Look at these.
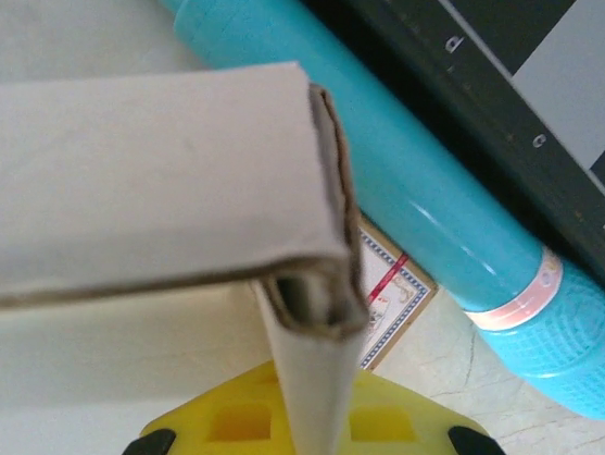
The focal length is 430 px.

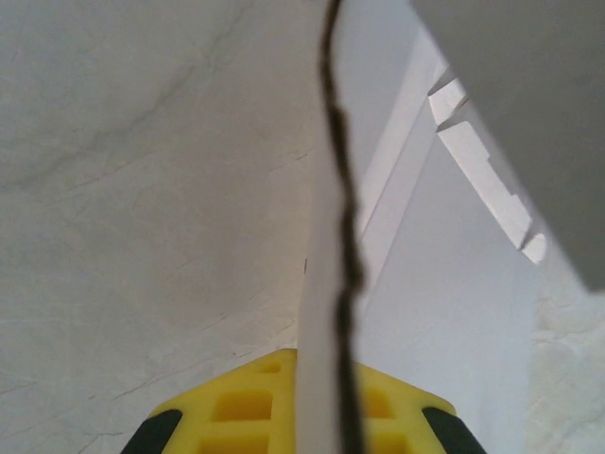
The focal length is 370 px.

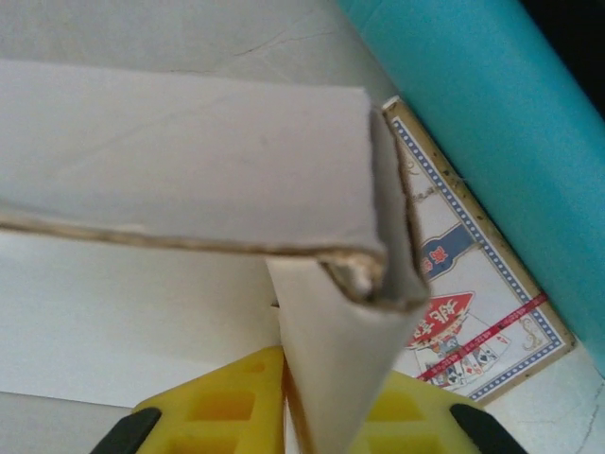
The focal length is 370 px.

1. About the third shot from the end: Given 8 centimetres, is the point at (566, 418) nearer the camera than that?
No
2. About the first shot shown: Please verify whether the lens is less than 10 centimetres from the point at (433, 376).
No
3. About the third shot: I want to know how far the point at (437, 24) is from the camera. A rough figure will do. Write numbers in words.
Eight centimetres
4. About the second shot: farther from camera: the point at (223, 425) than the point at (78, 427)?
No
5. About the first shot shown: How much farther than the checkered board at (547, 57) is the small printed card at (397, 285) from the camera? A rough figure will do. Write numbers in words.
Three centimetres
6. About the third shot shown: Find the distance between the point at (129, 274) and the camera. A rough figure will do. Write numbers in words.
Thirteen centimetres
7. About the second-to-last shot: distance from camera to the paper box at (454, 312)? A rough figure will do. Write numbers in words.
Twenty-seven centimetres
